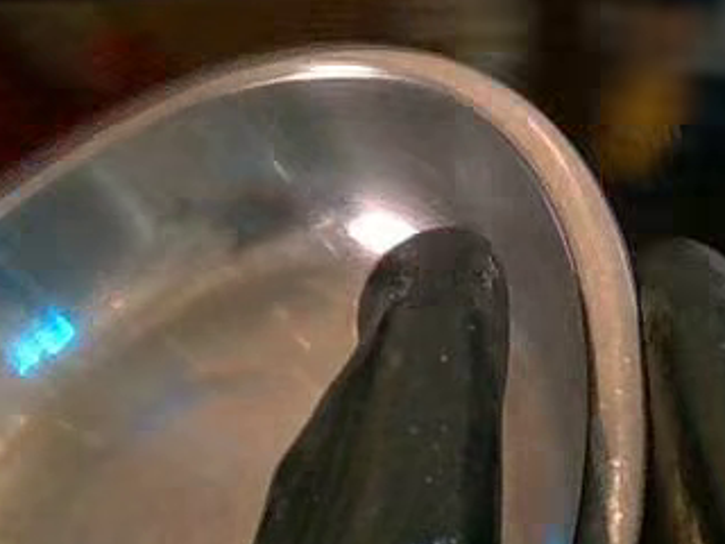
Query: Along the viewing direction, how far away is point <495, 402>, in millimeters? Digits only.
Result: 72
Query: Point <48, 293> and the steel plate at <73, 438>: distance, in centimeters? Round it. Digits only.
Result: 3
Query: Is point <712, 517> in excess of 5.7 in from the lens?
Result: Nope.
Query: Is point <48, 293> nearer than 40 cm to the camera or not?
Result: Yep.
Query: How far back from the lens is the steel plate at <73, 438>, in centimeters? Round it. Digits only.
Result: 19
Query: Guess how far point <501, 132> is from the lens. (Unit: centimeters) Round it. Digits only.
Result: 12
